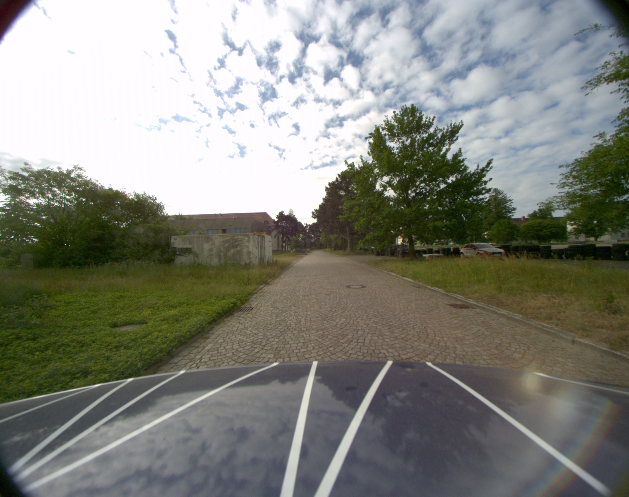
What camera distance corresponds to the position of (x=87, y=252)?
13.8 m

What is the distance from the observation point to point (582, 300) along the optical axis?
16.6 ft

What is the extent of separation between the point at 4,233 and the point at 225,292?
18738 millimetres

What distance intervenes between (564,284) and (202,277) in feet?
45.6

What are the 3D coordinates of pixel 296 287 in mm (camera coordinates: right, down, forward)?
(-803, 1535, 9383)

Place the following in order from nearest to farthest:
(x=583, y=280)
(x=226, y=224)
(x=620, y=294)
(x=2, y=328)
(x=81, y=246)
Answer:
(x=2, y=328), (x=620, y=294), (x=583, y=280), (x=81, y=246), (x=226, y=224)

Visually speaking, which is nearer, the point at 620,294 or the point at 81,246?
the point at 620,294

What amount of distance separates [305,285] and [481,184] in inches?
553

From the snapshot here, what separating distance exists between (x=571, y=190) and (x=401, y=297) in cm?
675

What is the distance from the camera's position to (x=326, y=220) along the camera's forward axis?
42.9 metres

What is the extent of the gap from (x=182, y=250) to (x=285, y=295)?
1094 cm

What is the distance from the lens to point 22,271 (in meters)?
13.3

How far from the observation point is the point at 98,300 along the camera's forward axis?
21.8 feet

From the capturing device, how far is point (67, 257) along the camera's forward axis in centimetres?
1329

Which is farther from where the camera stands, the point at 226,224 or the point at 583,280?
the point at 226,224

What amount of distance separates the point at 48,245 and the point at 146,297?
15.4 m

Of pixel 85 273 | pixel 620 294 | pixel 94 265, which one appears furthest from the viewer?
pixel 94 265

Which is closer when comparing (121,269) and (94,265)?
(121,269)

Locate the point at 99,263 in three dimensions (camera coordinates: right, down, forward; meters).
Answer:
(-13.54, 0.79, 13.81)

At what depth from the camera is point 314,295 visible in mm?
8089

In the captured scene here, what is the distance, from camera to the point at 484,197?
14.9 m

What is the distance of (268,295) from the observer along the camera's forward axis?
26.3 ft

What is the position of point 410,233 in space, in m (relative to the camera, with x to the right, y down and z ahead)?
(6.54, -1.17, 15.21)
